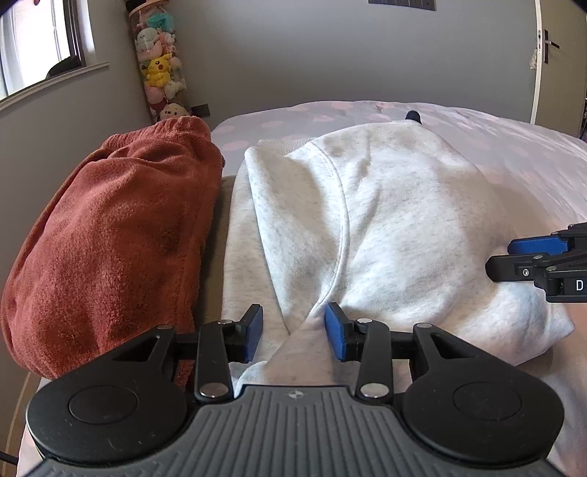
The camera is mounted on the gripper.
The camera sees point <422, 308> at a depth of 6.5 in.
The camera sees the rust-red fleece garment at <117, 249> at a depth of 6.5 in.
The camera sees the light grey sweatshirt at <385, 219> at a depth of 7.6 in.
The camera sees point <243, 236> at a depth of 8.2 in.
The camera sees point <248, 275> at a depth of 7.3 in.
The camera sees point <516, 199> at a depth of 14.4 in.
